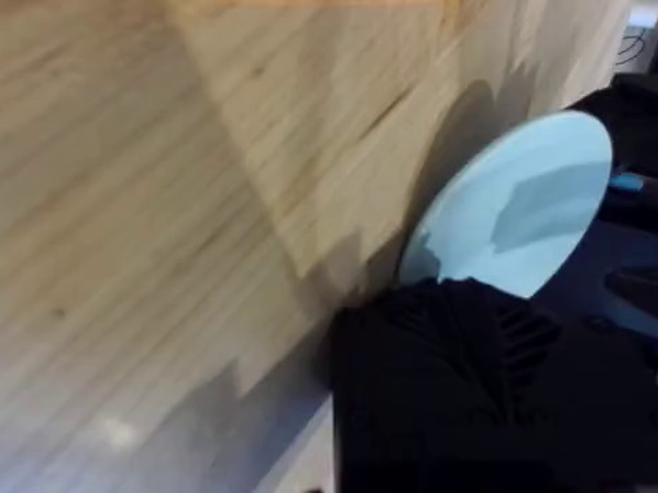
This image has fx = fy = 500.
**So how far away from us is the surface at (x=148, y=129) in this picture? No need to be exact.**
7 cm.

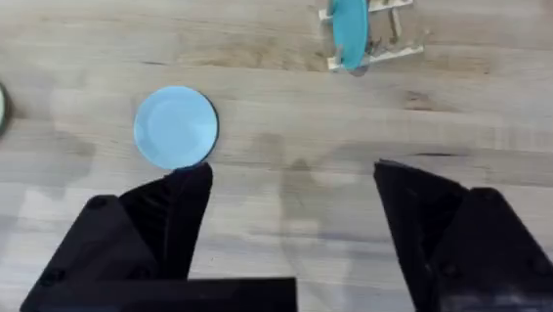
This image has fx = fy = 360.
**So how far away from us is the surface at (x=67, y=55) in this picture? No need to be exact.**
52 cm.

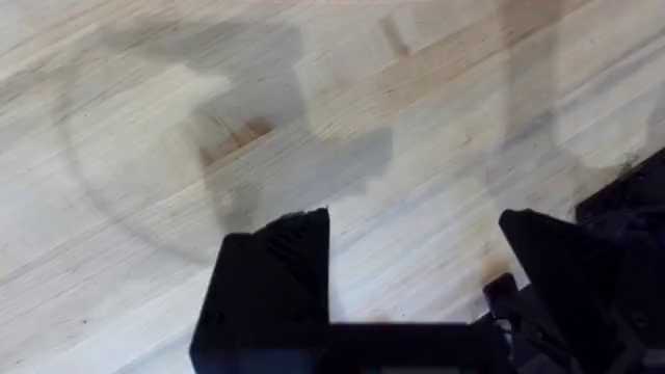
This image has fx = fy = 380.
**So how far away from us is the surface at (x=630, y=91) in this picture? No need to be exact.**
50 cm.

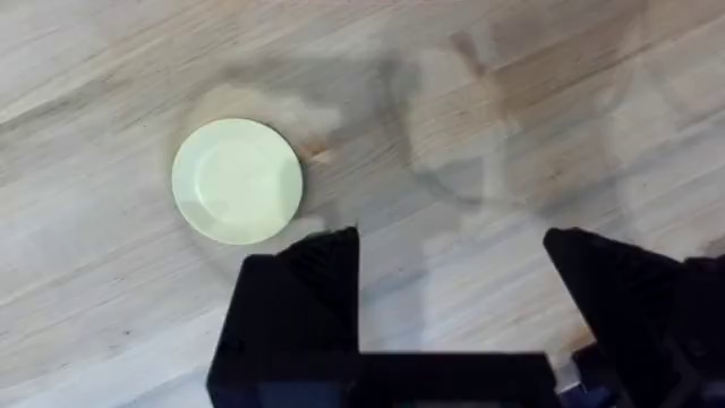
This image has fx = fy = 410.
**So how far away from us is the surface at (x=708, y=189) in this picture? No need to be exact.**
44 cm.

